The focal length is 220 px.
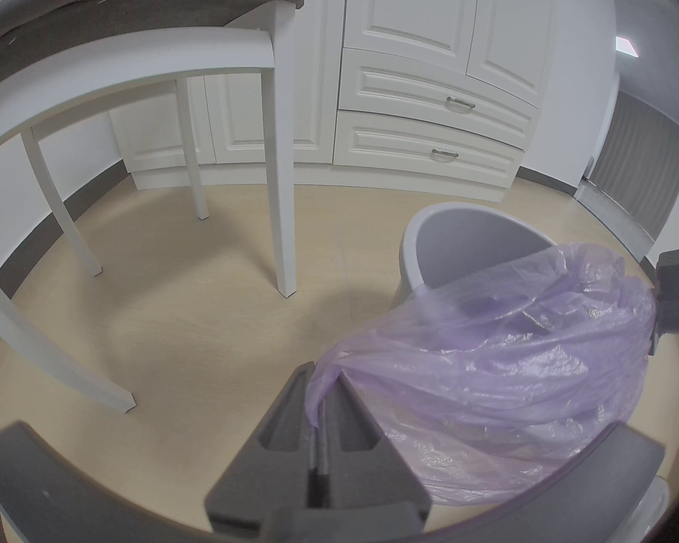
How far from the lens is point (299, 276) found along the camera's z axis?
43.7cm

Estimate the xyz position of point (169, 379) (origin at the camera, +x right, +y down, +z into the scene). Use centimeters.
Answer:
(-25.2, 17.1, 25.3)

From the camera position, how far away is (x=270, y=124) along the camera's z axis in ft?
0.632

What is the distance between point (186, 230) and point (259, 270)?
0.272 metres

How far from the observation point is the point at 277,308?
37.7 centimetres

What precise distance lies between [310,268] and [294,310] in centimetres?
11.1

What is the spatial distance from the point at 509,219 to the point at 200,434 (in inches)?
18.37

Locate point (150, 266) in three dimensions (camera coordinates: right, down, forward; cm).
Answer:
(-43.0, -0.4, 38.9)

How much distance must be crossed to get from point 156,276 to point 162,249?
0.309 ft

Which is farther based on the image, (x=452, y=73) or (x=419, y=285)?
(x=452, y=73)

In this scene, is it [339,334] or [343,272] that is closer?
[339,334]

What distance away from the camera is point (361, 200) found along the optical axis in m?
0.696

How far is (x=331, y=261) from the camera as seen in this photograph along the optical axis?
0.479 meters

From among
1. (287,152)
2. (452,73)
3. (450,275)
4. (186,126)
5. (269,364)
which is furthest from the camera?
(452,73)

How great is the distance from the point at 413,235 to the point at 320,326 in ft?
0.840

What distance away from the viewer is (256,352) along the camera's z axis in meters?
0.316

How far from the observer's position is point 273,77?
0.155 meters

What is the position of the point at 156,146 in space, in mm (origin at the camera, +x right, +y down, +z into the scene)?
(-623, -428, 519)

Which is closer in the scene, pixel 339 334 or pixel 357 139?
pixel 339 334

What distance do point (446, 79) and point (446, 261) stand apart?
25.86 inches

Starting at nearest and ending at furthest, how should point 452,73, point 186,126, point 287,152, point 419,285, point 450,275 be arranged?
point 419,285 → point 287,152 → point 450,275 → point 186,126 → point 452,73

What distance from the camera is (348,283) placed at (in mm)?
441

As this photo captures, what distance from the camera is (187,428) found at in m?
0.215
